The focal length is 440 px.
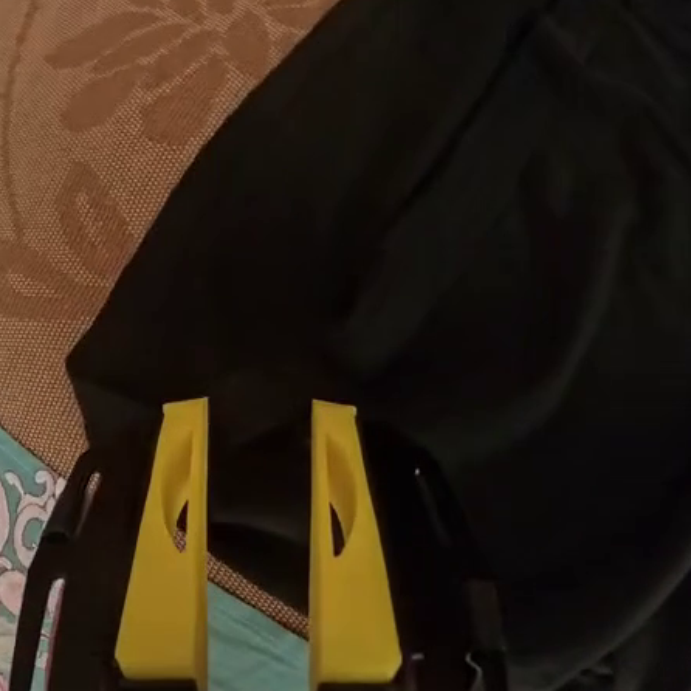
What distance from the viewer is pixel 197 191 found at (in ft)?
0.68

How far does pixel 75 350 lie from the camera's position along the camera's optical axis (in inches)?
7.82

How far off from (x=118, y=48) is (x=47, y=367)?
7.76 inches

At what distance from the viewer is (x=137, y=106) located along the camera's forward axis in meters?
0.21

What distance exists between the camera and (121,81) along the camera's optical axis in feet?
0.69

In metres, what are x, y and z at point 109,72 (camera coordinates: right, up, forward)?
(-0.131, 0.169, 0.210)

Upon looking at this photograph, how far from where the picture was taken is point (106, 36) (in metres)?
0.21

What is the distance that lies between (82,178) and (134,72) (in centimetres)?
7.1

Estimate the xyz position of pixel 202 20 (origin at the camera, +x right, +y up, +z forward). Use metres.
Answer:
(-0.074, 0.194, 0.211)

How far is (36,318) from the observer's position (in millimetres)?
199

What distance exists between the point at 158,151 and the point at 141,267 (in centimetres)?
6.4

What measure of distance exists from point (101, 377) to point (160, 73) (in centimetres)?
17.4

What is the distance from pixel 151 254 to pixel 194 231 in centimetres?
2.5

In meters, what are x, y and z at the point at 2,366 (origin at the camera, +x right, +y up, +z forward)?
(-0.192, -0.005, 0.196)

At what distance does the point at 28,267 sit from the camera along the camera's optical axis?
7.94 inches

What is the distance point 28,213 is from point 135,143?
2.96 inches

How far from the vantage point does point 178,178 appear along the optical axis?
0.21 metres

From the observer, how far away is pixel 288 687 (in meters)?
0.18
